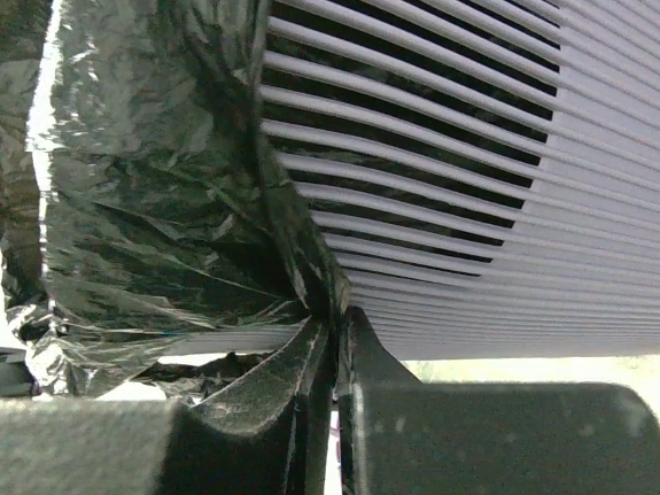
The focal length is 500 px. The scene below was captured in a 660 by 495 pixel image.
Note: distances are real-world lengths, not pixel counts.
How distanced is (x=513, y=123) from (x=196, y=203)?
0.258ft

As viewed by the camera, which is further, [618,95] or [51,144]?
[618,95]

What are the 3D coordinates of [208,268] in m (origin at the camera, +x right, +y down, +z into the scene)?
(-0.029, 0.005, 0.120)

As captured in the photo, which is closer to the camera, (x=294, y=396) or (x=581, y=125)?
(x=294, y=396)

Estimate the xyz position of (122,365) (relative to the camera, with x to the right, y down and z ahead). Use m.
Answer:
(-0.058, 0.033, 0.143)

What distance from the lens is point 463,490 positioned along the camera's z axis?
0.03m

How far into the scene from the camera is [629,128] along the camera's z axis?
136mm

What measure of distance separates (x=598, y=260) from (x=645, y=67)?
0.190 feet

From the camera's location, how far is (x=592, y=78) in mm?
128

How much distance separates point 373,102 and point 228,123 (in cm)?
3.2

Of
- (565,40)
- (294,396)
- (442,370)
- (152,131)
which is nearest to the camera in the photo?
(294,396)

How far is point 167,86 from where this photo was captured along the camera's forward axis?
0.326 feet

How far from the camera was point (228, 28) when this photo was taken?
0.311 feet

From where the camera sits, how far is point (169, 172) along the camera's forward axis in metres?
0.11

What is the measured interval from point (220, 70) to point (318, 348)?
2.36 inches

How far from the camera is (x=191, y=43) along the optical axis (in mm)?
96

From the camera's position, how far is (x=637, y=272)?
0.16m

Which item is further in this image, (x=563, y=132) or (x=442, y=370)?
(x=442, y=370)

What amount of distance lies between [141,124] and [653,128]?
0.14 m

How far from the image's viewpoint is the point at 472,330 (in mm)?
166

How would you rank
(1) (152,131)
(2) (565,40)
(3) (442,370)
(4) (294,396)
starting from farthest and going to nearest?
(3) (442,370)
(2) (565,40)
(1) (152,131)
(4) (294,396)

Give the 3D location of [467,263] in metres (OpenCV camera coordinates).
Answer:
(0.039, 0.005, 0.138)

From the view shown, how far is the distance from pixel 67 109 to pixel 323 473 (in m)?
0.09
